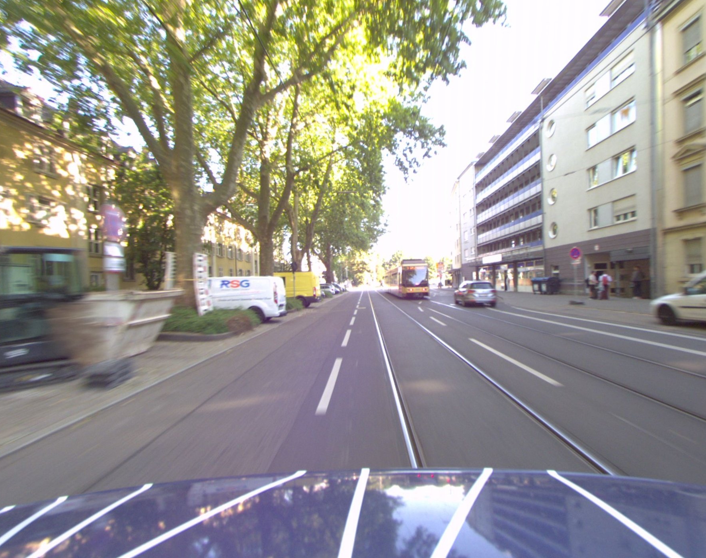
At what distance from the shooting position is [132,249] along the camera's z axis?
24.4 meters

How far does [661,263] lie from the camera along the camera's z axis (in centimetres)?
1838

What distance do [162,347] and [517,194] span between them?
1396 inches

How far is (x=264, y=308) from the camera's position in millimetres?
14771

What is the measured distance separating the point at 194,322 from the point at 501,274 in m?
36.7

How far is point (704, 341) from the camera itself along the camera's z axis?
802 cm

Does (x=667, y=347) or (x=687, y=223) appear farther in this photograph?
(x=687, y=223)

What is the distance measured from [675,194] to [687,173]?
1.03 m

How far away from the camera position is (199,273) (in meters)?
12.3

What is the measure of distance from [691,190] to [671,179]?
123cm

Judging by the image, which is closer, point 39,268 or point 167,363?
point 39,268

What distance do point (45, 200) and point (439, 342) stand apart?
23.4 meters

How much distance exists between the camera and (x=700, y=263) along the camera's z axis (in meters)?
16.4

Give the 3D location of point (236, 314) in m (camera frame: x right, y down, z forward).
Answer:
(-4.18, 1.27, 13.20)

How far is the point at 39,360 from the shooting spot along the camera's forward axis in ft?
19.9

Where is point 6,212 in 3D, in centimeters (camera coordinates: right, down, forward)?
(-1694, -321, 1854)

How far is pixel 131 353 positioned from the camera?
27.2 ft

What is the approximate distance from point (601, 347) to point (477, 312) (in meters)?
8.77

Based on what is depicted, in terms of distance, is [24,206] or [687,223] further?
[24,206]

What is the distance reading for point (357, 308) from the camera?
23442 millimetres

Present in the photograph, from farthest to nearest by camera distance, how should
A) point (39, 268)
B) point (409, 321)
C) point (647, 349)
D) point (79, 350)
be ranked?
point (409, 321)
point (647, 349)
point (79, 350)
point (39, 268)

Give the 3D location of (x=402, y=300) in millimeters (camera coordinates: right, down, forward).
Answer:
(4000, 1704, 28639)

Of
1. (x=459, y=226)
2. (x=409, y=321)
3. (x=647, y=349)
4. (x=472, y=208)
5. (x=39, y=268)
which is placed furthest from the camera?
(x=459, y=226)
